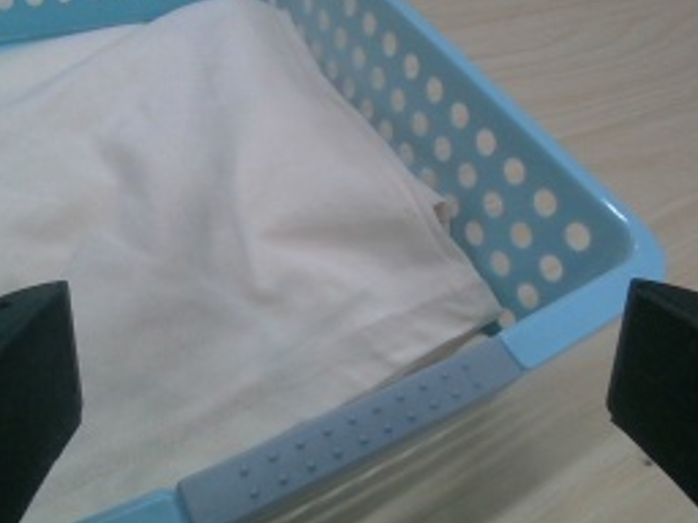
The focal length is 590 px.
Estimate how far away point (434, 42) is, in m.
0.212
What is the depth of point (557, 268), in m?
0.190
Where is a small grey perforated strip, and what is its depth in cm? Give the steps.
Pixel: (342, 437)
Edges: (338, 410), (362, 459)
Size in pixels = sqrt((362 - 338)^2 + (459 - 410)^2) = 55 px
Physical size ≈ 1.0 cm
Depth = focal length * physical size / size in pixels = 590 * 1.0 / 55 = 10.7 cm
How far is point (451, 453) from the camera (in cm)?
20.8
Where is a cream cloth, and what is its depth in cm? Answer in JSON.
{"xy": [154, 164], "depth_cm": 21.4}
